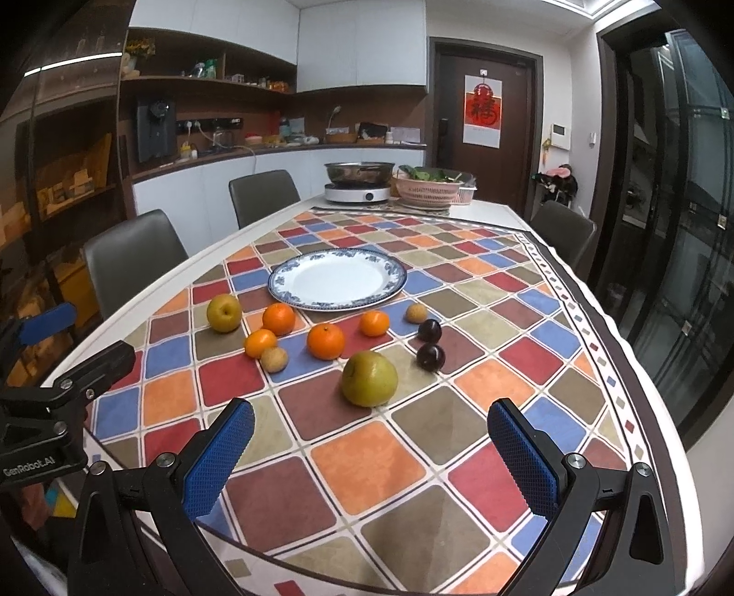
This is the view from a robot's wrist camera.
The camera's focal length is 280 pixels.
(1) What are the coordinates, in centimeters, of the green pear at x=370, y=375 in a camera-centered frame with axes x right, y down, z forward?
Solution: [0.0, 4.8, 22.3]
